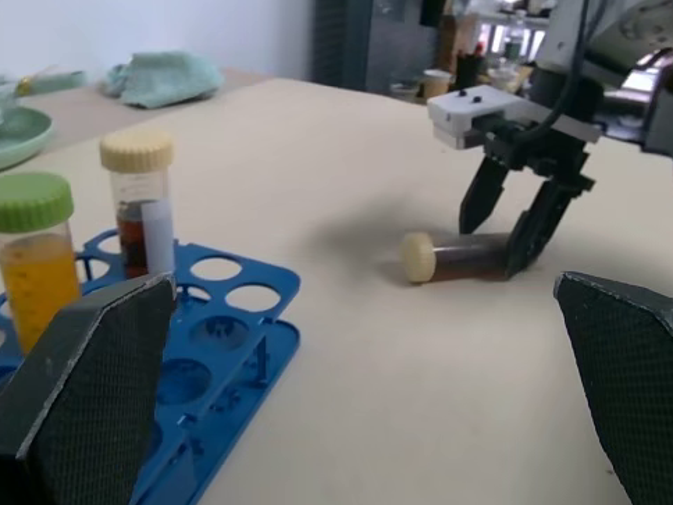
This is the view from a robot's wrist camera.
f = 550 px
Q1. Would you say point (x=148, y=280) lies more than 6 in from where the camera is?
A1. Nope

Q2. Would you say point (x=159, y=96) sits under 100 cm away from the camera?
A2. Yep

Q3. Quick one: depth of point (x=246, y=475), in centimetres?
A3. About 23.5 cm.

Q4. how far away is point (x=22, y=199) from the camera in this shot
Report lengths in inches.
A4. I'd say 7.6 in.

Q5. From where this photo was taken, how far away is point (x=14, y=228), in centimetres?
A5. Somewhere near 19.4 cm.

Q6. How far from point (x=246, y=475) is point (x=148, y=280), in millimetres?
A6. Around 171 mm.

